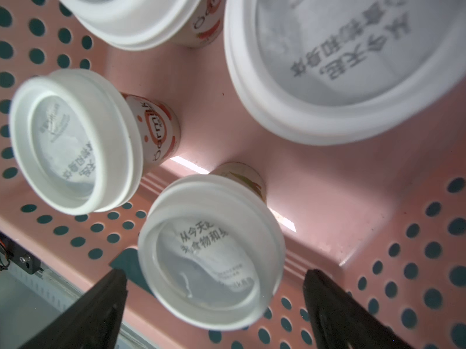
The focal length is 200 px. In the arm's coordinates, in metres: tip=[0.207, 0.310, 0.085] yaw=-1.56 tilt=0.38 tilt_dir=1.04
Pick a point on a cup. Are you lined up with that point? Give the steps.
Cup: pixel (198, 241)
Where the gripper would land: (211, 282)
Error right in the image: about -0.004 m
Error up in the image: about 0.023 m
Image right, in the arm's axes = (cos(yaw), sin(yaw)) = (cos(-1.56), sin(-1.56)) = (0.011, -1.000)
Image up, in the arm's axes = (-sin(yaw), cos(yaw)) = (1.000, 0.011)
Move = error right * image right + error up * image up = -0.004 * (0.011, -1.000) + 0.023 * (1.000, 0.011) = (0.023, 0.004) m
Goal = tip + move = (0.207, 0.310) + (0.023, 0.004) = (0.230, 0.314) m
Length of the move = sqrt(0.023^2 + 0.004^2) = 0.023 m
Lined up (within 0.02 m)? 0.023 >= 0.02, so no
